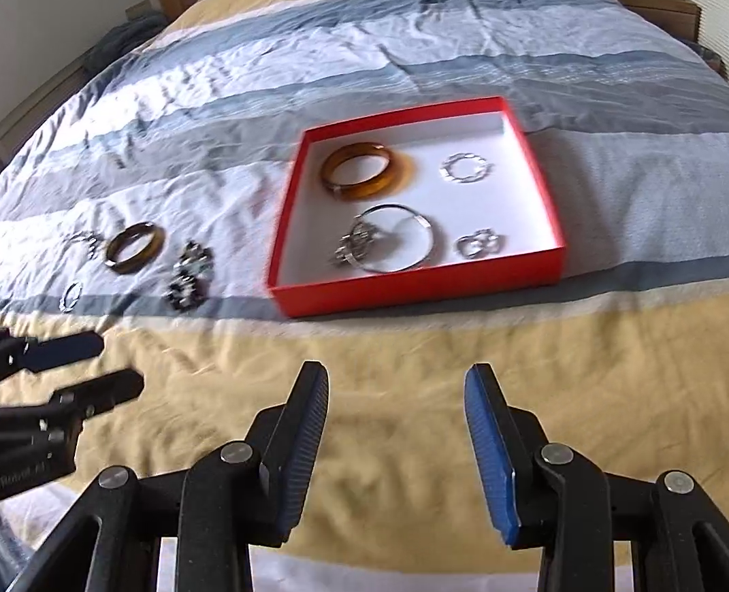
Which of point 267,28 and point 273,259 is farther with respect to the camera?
point 267,28

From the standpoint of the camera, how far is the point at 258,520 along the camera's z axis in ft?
0.22

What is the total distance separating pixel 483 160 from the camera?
365 mm

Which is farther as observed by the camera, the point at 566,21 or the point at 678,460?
the point at 566,21

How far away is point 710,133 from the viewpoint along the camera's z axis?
32.6 centimetres

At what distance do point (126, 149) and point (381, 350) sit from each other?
624 mm

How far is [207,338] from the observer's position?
0.32 metres

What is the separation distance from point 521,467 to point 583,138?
38.6cm

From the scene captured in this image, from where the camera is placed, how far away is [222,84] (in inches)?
27.87

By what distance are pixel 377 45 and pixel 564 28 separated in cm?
35.4

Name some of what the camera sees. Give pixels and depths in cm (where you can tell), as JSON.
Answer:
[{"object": "amber bangle", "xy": [358, 171]}, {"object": "silver ring", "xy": [72, 295]}, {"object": "small beaded ring", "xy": [465, 168]}, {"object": "brown bangle", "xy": [137, 246]}, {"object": "bedside table", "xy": [656, 1], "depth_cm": 98.5}, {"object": "red tray", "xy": [421, 290], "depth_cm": 28.0}]

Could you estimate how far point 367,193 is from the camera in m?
0.37

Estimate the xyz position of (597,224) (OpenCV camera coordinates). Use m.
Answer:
(0.180, -0.053, 0.287)

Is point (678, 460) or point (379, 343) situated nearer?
point (678, 460)

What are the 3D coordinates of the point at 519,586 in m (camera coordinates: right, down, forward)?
(0.073, 0.147, 0.162)

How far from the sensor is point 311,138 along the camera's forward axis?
0.41 m

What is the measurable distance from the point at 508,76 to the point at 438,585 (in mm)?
558

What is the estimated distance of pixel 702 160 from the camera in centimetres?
30.4
